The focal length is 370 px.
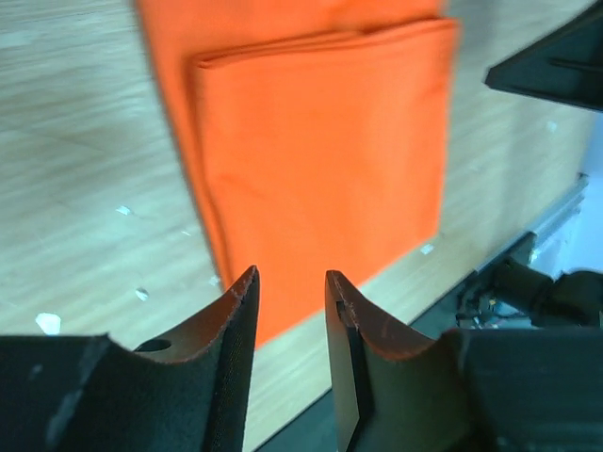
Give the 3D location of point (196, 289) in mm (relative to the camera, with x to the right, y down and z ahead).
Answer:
(-69, 40, 239)

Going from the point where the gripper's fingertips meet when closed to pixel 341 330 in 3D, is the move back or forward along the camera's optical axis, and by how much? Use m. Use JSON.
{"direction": "back", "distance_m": 0.060}

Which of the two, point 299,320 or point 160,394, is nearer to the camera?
point 160,394

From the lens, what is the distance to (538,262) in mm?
655

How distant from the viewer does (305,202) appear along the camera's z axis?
0.264m

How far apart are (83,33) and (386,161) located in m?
0.217

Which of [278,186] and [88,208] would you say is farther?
[278,186]

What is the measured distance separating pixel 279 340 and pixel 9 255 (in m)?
0.198

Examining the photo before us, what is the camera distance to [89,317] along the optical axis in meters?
0.203

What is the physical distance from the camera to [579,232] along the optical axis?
2.399ft

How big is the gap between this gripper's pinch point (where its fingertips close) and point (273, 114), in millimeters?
103

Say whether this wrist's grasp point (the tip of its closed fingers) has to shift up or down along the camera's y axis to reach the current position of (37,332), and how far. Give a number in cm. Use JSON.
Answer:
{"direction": "down", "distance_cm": 3.6}

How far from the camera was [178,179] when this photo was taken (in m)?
0.207

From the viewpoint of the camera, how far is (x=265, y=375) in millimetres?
312

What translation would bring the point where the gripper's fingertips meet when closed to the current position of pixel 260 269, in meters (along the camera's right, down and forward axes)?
(-0.026, 0.011, 0.106)

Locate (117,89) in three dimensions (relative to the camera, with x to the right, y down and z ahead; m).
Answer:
(-0.087, -0.065, 0.173)

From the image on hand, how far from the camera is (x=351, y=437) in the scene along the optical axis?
0.077 metres

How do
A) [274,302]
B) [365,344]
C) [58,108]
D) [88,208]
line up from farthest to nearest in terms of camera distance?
[274,302] > [88,208] > [58,108] > [365,344]

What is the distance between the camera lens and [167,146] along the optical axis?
0.644 feet

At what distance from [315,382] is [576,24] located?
0.350 metres

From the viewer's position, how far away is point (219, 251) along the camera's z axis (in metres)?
0.233

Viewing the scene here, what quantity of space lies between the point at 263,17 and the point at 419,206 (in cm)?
22.6

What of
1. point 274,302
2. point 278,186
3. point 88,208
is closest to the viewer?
point 88,208

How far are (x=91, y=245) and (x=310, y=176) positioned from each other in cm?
13.9

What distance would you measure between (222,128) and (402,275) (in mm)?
268

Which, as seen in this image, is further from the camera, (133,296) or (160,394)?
(133,296)

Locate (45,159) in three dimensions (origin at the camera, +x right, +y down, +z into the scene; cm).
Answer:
(-11.6, -3.1, 16.5)
